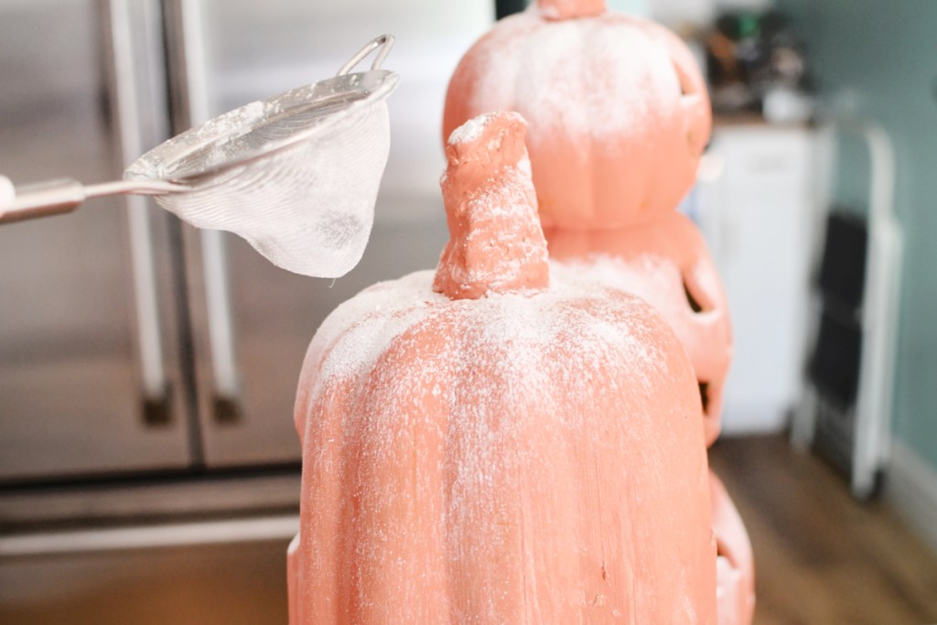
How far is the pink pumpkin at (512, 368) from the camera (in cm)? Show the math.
Endpoints: (502, 111), (502, 624)
Actual span ≈ 28.6 cm
Apparent span = 624 - 111 = 513 px
Focal length ≈ 870 px
Distance from the camera = focal length · actual span / apparent span = 870 · 28.6 / 513 = 48.5 cm
